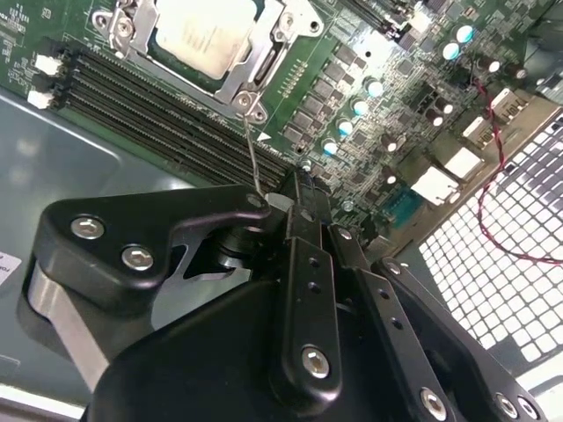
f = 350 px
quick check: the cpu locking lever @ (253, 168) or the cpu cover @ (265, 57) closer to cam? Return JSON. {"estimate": "cpu cover"}
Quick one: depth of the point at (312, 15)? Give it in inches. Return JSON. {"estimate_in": 6.9}
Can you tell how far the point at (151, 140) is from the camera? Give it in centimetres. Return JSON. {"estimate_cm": 21.1}
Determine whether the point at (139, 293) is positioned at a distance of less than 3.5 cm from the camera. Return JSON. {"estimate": false}
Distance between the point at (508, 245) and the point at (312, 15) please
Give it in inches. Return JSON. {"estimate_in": 5.7}
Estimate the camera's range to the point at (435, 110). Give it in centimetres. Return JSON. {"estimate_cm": 19.4}
